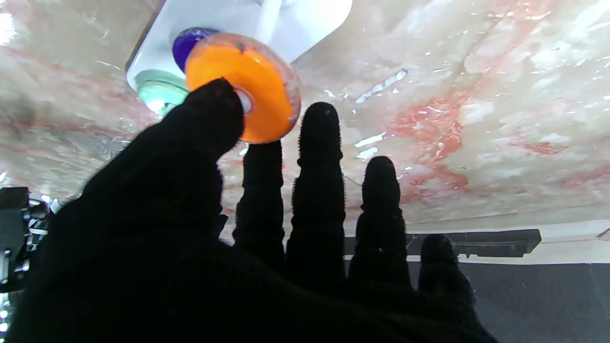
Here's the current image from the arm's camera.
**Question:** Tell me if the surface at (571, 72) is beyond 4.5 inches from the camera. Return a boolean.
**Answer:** True

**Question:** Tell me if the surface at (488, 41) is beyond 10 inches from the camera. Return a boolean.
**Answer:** False

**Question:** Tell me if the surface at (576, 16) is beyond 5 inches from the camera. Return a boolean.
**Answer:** True

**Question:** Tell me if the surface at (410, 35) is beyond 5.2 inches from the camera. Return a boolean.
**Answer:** True

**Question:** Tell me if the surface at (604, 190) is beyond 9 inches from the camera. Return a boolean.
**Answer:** True

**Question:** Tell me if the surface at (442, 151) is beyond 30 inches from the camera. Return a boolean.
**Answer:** False

